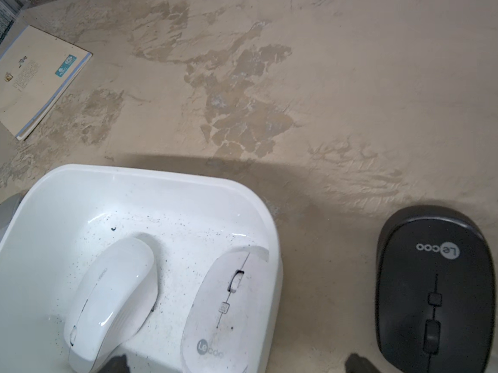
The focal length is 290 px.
[request] How wide does the hand have to open to take the white mouse located at (117,291)? Use a full sentence.
[reply] Measured across, the white mouse located at (117,291) comes to 6.3 cm.
[request] What's the depth to the black mouse located at (436,271)? Use a full sentence.
[reply] The estimated depth of the black mouse located at (436,271) from the camera is 16.5 cm.
[request] How far is the white mouse located at (117,291) from me, looking through this camera? Use a full sentence.
[reply] The white mouse located at (117,291) lies at roughly 24.0 cm from the camera.
